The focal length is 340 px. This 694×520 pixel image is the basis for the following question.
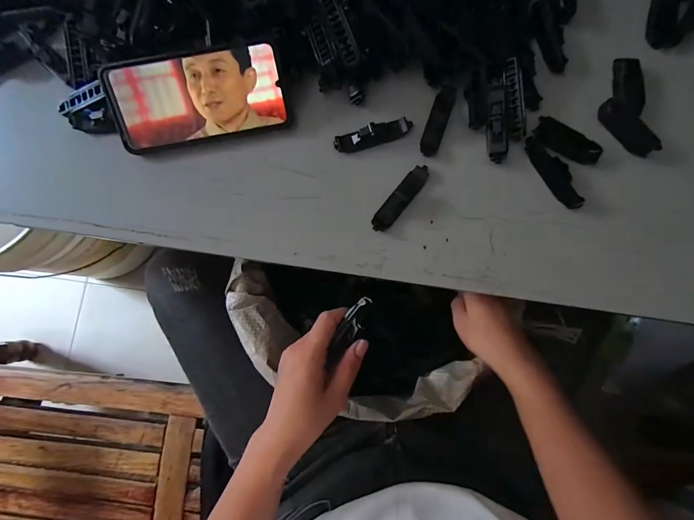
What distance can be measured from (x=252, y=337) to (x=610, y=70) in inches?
18.86

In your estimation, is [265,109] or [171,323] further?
[171,323]

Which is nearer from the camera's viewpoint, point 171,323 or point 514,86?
point 514,86

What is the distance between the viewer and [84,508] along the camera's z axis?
0.56m

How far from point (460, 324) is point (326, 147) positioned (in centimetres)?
23.1

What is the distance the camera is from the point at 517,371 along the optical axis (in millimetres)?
328

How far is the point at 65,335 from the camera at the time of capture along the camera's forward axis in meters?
0.90

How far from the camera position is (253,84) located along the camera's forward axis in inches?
13.00

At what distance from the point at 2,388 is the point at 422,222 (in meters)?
0.75

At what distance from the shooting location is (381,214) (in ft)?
1.08

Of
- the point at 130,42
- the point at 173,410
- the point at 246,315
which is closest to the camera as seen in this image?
the point at 130,42

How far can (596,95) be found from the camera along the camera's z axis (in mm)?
345

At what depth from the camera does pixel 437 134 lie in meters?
0.34

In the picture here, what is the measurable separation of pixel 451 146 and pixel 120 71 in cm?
32.1

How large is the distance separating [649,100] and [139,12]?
19.98 inches

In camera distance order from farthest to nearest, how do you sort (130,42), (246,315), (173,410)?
(173,410) > (246,315) > (130,42)

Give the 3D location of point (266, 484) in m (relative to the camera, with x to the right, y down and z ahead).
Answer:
(-0.065, 0.181, 0.273)

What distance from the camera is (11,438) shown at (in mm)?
571

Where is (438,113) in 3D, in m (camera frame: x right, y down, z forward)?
(0.093, -0.148, 0.344)

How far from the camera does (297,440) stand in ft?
0.93

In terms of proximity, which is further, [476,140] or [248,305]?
[248,305]

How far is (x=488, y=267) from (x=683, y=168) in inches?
8.99

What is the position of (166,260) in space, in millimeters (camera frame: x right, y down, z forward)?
(-224, 1, 421)
